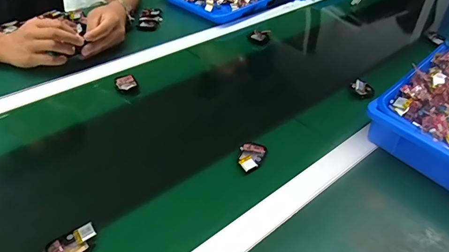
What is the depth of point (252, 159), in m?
0.496
